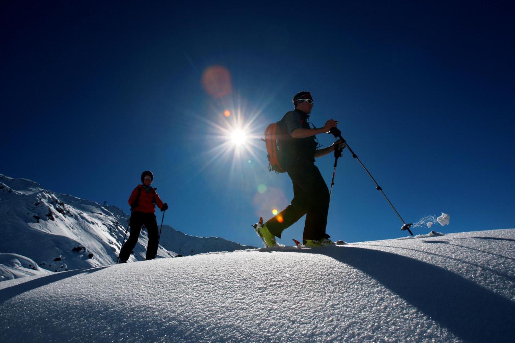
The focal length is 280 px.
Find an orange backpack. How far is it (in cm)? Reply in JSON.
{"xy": [276, 146], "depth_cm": 317.9}
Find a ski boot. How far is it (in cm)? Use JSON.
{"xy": [318, 243], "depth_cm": 271.0}
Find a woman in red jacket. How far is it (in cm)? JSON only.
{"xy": [143, 217], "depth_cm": 458.4}
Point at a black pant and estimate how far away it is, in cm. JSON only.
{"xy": [304, 202], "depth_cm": 297.3}
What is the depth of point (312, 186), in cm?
292.0
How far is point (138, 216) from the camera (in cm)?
451.5
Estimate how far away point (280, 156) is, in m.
3.145
